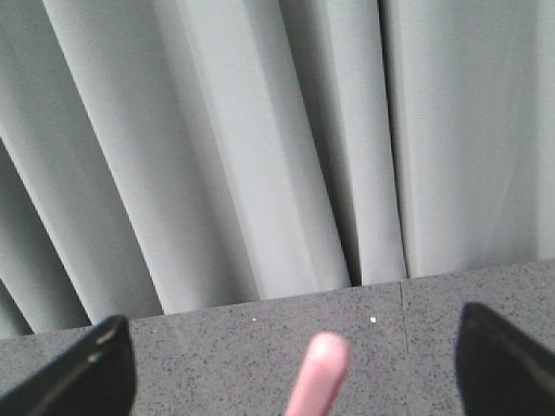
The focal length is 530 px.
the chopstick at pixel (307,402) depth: 0.107 meters
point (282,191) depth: 0.457 meters
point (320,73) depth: 0.433 meters
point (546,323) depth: 0.385 meters
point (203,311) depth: 0.514 meters
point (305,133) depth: 0.441 meters
